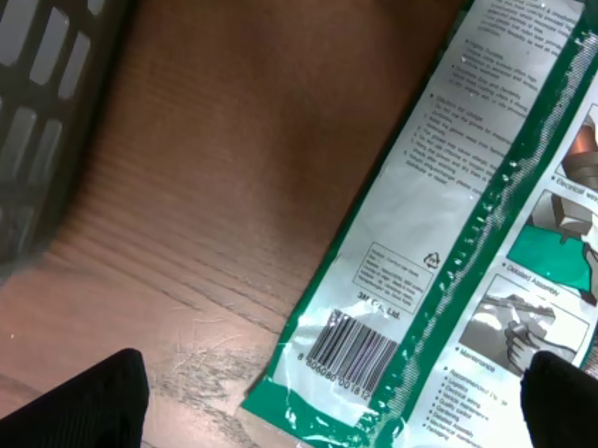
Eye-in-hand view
Aligning the TCP with the green glove package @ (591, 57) requires a shift to the right.
To be aimed dead at the green glove package, I should move in my camera view up.
Seen from the camera, the green glove package lies at a depth of 0.222 meters.
